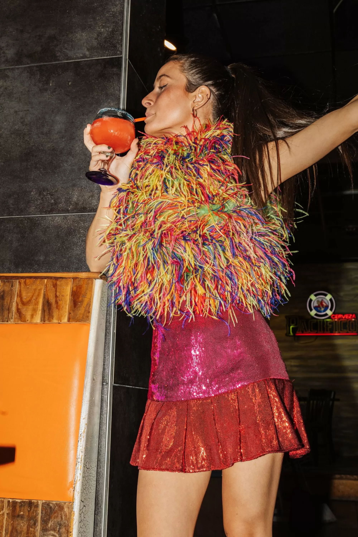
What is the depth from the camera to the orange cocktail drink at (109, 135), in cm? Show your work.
Edges: (89, 134), (135, 134)
Real span parallel to the image plane ≈ 13.8 cm
Span in pixels = 135 − 89 = 46 px
Focal length ≈ 470 px
Distance from the camera = focal length × real span ÷ span in pixels = 470 × 13.8 ÷ 46 = 141.0 cm
